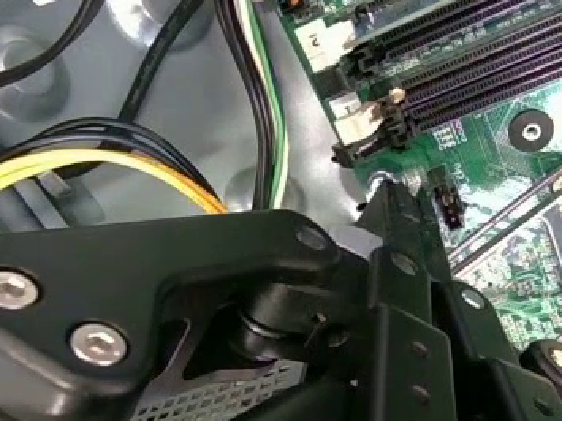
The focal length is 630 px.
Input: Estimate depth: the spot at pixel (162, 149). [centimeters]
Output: Roughly 15.0 cm from the viewpoint.
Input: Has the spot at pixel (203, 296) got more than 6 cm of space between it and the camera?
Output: yes
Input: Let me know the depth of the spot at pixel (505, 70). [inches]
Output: Looks like 6.1 in.
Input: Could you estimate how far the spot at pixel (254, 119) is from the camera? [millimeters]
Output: 190 mm from the camera.
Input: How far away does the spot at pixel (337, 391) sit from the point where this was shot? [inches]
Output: The depth is 3.3 in.
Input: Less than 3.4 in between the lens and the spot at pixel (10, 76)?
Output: no
